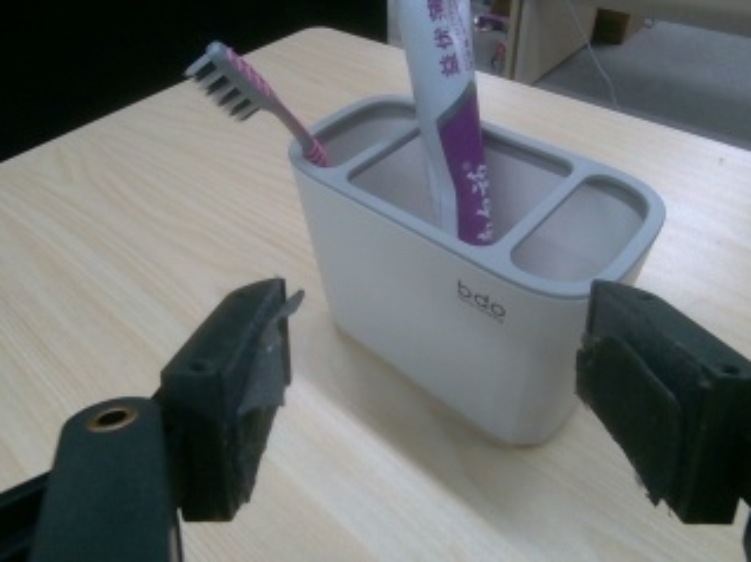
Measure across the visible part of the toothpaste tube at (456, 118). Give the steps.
Real size ≈ 2.5 cm
Edges: (418, 122), (479, 116)
Size in pixels = √((479 − 418)² + (122 − 116)²) = 61 px
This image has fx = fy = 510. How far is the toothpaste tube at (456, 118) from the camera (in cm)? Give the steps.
Distance = focal length × real size ÷ size in pixels = 510 × 2.5 ÷ 61 = 20.9 cm
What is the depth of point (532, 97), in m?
0.476
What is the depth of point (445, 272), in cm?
18.4
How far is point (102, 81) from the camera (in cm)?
73.2
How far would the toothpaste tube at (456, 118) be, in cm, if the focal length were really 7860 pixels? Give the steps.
Distance = focal length × real size ÷ size in pixels = 7860 × 2.5 ÷ 61 = 322.1 cm
